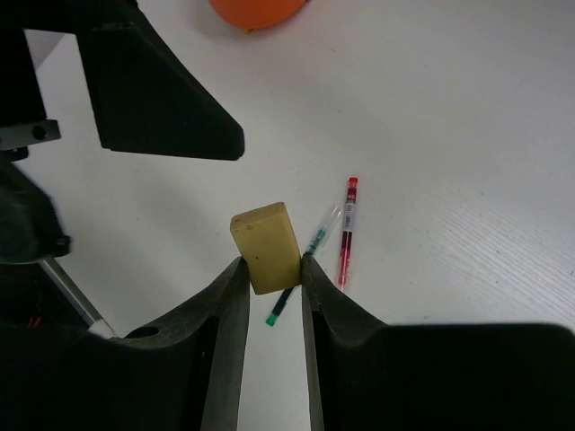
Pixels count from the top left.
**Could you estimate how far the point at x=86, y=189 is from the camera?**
0.473 m

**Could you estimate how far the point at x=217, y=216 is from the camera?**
0.411 m

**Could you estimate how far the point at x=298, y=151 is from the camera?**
0.403 m

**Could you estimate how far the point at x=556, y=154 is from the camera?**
0.332 m

